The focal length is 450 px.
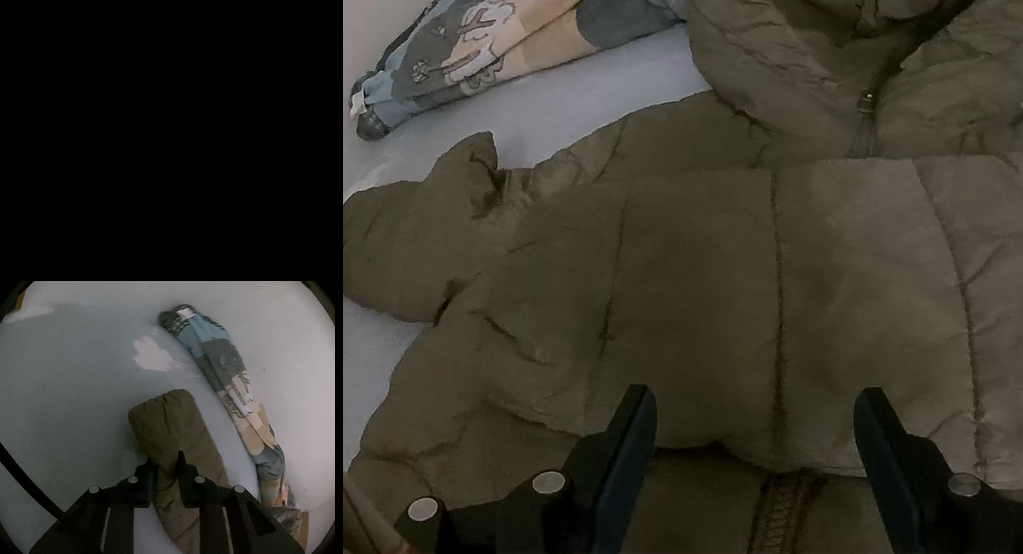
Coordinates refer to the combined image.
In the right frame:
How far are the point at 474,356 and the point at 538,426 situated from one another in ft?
0.225

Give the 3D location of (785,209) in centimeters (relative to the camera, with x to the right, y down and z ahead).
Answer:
(4.7, -3.1, 20.2)

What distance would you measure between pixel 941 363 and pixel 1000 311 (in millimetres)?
33

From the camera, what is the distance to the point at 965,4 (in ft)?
0.783

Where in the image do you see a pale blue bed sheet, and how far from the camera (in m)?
(631, 81), 0.473 m

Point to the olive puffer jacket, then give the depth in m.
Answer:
(835, 286), 0.165 m

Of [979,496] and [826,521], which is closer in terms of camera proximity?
[979,496]

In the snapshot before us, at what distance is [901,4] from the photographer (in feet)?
0.917

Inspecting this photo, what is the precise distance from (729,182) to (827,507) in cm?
16.0

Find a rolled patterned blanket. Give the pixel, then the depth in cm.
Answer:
(528, 15), 54.4 cm

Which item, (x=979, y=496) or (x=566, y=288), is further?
(x=566, y=288)

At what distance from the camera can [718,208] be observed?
0.214 meters

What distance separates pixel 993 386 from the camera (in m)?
0.121

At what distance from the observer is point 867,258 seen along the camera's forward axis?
16.8cm

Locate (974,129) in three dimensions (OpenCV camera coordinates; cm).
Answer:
(18.4, -9.6, 23.3)

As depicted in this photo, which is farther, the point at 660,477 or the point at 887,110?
the point at 887,110

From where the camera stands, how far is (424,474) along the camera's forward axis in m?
0.182

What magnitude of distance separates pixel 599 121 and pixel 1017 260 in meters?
0.393

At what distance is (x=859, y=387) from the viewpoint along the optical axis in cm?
13.8

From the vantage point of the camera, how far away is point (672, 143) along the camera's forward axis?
1.010ft
